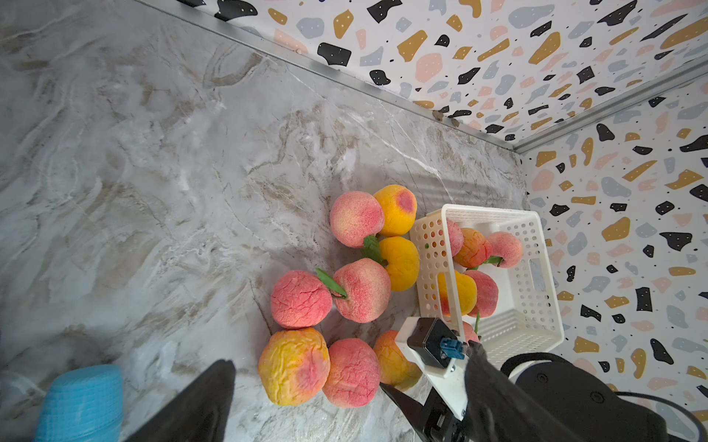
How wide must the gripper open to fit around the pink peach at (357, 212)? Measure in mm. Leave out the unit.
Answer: 67
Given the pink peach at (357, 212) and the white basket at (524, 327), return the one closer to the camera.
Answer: pink peach
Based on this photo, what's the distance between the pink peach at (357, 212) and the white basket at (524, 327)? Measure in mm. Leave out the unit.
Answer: 552
